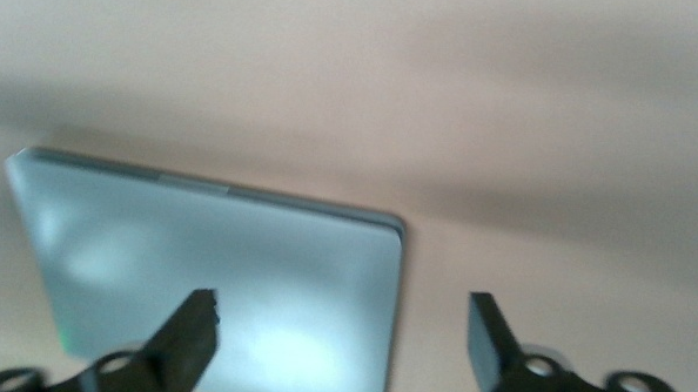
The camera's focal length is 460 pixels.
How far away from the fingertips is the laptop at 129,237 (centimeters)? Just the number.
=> 26.0
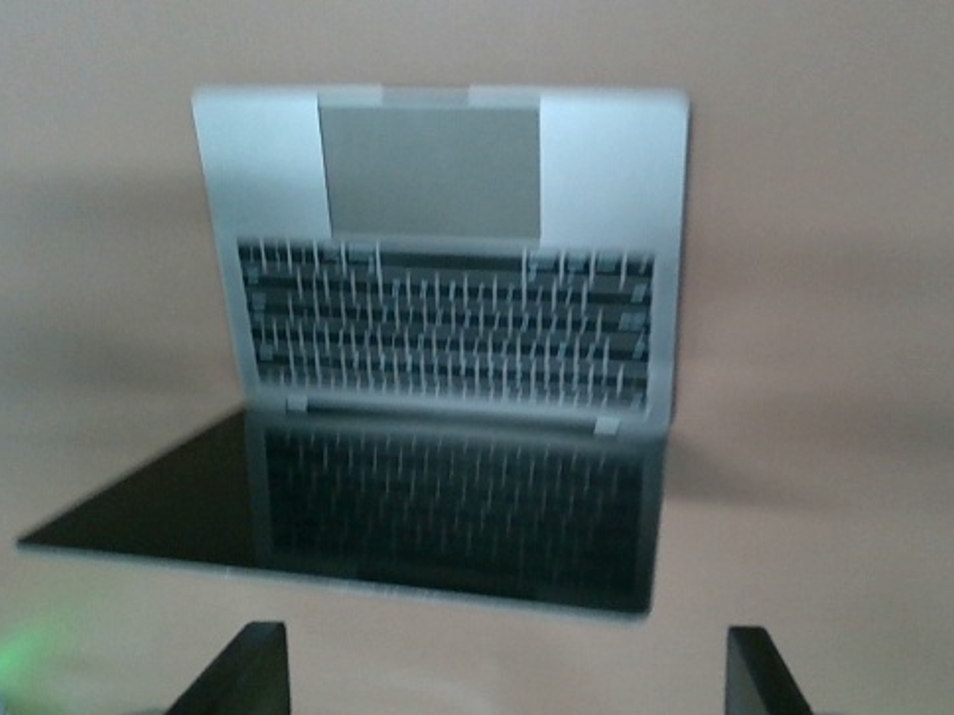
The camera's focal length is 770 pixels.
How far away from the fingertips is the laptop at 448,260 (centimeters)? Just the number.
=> 34.5
